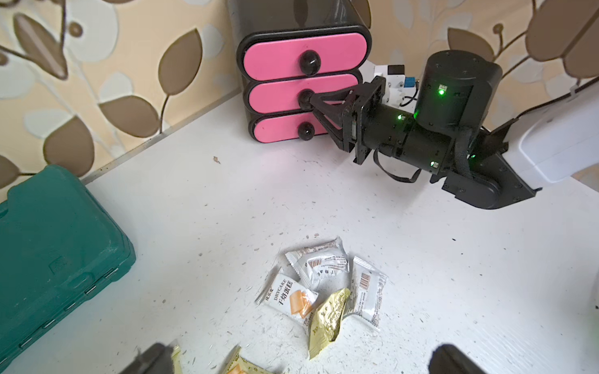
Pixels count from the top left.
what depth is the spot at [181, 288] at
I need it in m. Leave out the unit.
0.359
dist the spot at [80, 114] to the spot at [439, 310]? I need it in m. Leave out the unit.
0.589
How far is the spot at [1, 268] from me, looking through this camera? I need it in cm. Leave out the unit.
31.4
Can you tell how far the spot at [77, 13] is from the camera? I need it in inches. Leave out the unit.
14.4
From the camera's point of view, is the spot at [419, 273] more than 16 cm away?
yes
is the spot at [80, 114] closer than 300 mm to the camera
no
